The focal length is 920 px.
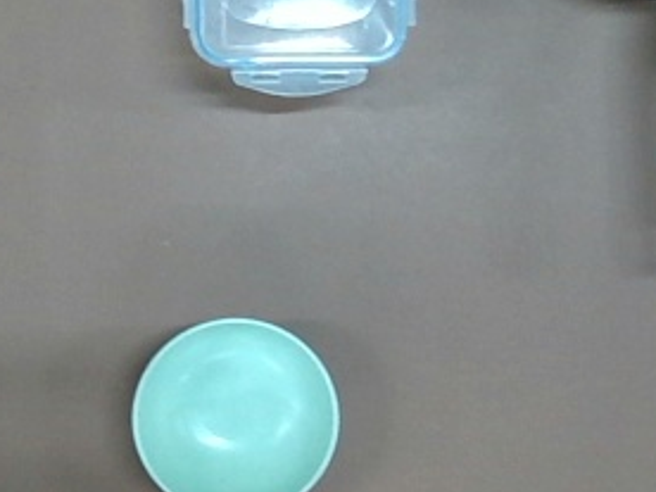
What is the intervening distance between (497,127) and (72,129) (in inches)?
11.55

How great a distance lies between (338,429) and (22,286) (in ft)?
0.81

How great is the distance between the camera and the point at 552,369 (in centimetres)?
66.7

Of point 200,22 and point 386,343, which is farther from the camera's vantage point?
point 386,343

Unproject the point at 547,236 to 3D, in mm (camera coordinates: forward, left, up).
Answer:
(664, -152, 5)

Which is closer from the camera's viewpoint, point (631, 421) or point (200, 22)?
point (200, 22)

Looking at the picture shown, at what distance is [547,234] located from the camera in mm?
663

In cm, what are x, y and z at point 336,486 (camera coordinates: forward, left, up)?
(65.7, -0.6, -17.4)

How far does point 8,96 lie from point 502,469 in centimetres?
43.7

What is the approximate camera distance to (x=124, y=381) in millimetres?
641

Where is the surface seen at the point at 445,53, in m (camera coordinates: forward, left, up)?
(0.652, -0.079, 0.130)

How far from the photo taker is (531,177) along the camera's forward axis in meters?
0.66

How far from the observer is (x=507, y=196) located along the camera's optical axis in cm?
66.0

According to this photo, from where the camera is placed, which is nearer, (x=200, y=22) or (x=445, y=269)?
(x=200, y=22)

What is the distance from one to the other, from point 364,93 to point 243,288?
158 mm

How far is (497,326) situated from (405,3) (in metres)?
0.23

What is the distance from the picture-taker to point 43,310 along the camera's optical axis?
0.63 metres

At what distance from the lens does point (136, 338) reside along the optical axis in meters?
0.64

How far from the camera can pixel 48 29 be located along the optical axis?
0.63 metres

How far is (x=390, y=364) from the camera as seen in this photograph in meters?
0.66

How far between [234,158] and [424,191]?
0.13 meters
